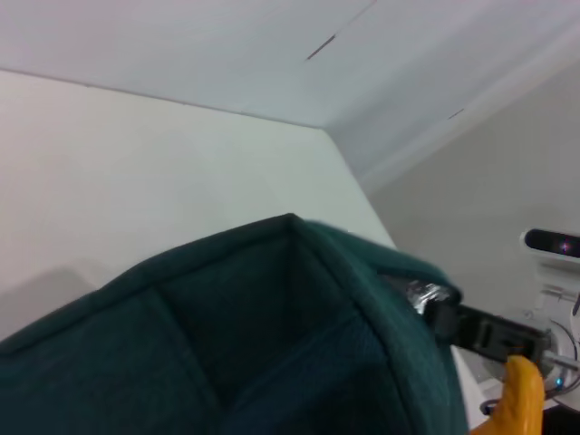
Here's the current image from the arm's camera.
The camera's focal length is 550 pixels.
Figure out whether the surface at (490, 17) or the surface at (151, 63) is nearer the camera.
The surface at (151, 63)
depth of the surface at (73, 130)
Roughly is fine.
42 cm
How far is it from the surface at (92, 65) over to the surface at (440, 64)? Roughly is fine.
57 cm
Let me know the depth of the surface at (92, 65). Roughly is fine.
44 cm
